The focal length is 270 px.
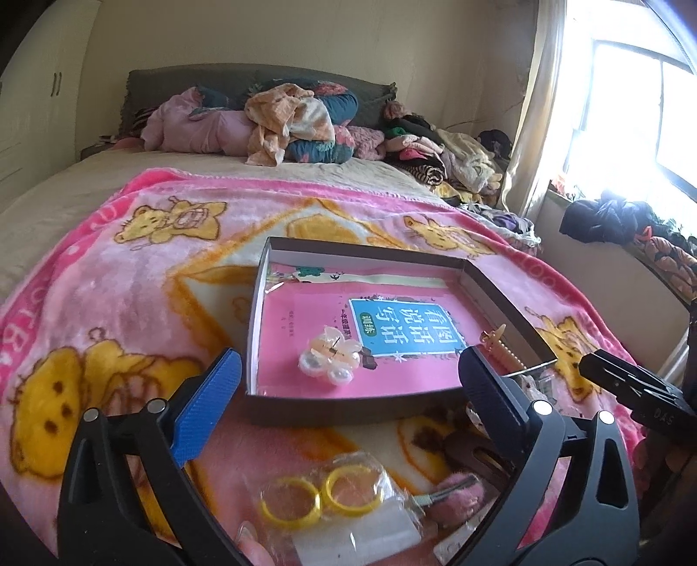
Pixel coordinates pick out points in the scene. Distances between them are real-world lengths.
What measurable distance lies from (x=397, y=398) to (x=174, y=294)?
0.777 feet

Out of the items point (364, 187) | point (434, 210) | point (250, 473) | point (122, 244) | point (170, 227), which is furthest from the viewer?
point (364, 187)

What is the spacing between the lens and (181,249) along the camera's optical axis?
316mm

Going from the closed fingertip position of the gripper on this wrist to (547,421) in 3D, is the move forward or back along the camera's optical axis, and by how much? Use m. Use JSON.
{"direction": "back", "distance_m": 0.078}

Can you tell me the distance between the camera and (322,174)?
36.87 inches

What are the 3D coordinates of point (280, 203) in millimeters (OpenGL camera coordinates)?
(-137, 150, -523)

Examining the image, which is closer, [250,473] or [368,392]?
[250,473]

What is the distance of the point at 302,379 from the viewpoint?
19.9 cm

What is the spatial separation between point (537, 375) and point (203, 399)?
0.276m

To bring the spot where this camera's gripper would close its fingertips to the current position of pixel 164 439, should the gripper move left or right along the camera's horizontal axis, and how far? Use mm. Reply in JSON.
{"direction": "left", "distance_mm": 48}

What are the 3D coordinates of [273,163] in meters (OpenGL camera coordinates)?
(-0.287, 0.442, -0.946)

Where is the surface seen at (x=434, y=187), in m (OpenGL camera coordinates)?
(0.538, 0.563, -1.556)

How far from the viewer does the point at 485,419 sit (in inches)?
3.05

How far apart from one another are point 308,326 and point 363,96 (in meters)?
2.030

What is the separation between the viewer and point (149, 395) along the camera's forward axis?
13.6 centimetres

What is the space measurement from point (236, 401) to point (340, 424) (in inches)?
3.02

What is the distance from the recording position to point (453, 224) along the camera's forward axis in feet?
2.230

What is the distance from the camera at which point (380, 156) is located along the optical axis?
1.634 m

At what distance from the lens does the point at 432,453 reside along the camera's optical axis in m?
0.160

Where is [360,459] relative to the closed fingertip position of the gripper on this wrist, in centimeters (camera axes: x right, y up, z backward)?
(0.8, -8.1, -1.1)

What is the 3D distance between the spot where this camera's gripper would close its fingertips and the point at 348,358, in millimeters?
72

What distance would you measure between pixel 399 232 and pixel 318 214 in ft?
0.561

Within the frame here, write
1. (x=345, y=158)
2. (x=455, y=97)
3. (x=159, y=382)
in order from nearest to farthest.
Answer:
(x=159, y=382) < (x=345, y=158) < (x=455, y=97)

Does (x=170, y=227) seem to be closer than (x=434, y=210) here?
Yes

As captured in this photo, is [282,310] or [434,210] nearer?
[282,310]

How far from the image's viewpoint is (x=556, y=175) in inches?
56.40

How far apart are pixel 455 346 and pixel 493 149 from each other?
6.884ft
